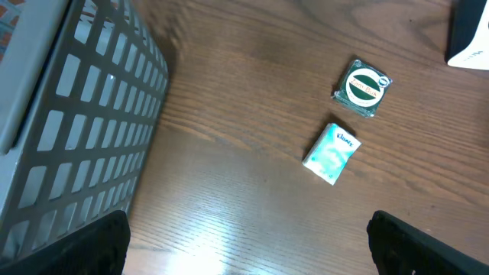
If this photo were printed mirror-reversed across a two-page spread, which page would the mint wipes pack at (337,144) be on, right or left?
left
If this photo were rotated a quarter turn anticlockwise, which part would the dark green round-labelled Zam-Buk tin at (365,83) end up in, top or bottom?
top
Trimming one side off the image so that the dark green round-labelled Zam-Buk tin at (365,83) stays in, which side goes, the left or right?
left
